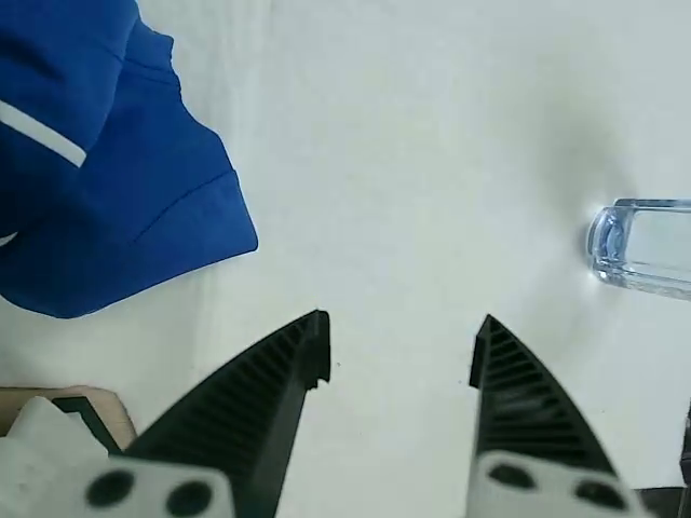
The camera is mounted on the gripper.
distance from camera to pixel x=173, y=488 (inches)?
2.9 inches
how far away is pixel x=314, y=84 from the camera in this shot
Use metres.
0.246 metres
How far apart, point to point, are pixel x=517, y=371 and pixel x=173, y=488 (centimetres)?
7.0 centimetres
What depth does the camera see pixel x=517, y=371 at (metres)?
0.104 metres
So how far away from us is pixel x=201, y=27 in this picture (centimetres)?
22.4 centimetres
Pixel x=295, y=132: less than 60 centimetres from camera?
Yes
